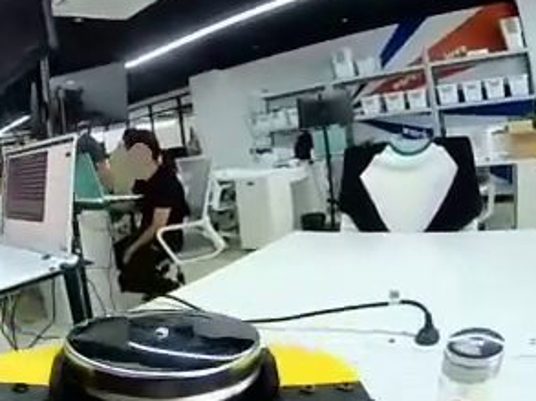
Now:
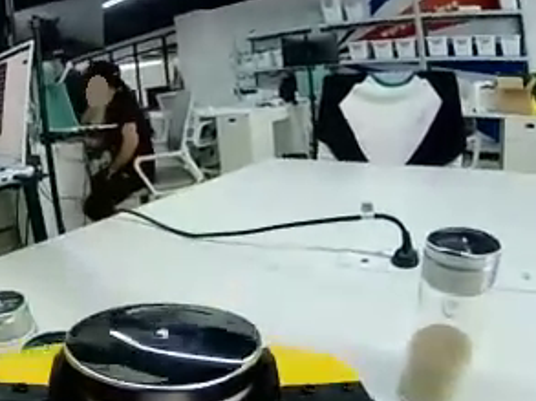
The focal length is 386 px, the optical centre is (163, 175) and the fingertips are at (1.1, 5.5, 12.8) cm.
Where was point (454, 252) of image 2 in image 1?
[469, 355]
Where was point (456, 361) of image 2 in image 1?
out of view
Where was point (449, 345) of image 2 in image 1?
out of view
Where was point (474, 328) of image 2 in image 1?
out of view
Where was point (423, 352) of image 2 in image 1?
out of view
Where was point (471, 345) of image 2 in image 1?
out of view
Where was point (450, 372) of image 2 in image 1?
out of view
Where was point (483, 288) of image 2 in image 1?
[492, 375]
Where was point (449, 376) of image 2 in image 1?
out of view
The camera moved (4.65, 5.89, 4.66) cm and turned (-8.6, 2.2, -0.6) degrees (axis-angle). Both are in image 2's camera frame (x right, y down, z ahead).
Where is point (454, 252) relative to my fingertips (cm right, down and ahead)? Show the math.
Same point in image 1: (469, 355)
Lens distortion: too large to triangulate
Depth: about 17.4 cm
Right of the camera: about 17.0 cm
Down from the camera: about 4.5 cm
Offset = (right, down, depth) - fingertips = (17.0, 4.5, 17.4) - (1.1, 5.5, 12.8) = (15.9, -1.0, 4.6) cm
Is that point where the fingertips would close? no
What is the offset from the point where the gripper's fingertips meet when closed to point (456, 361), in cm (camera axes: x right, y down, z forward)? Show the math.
Same point in image 1: out of view, so can't triangulate
Depth: about 17.4 cm
Right of the camera: about 19.1 cm
Down from the camera: about 12.1 cm
Offset = (right, down, depth) - fingertips = (19.1, 12.1, 17.4) - (1.1, 5.5, 12.8) = (18.0, 6.6, 4.6) cm
Is that point where the fingertips would close? no
